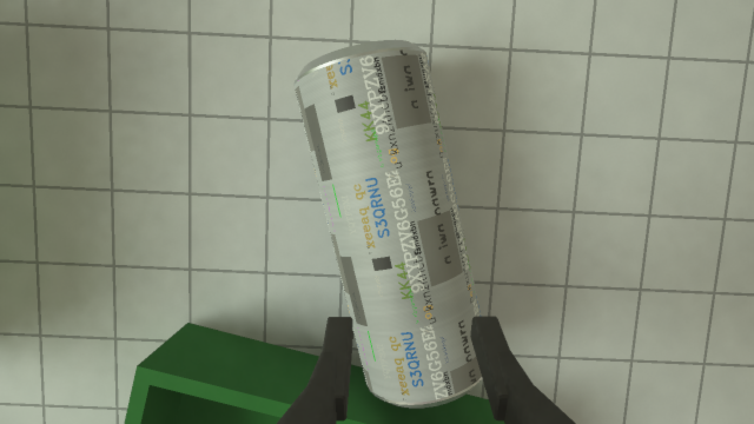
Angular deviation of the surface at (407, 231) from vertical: 84 degrees
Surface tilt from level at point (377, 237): 16 degrees
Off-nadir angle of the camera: 7 degrees
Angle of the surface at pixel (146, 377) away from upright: 90 degrees
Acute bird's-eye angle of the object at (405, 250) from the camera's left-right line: 77 degrees
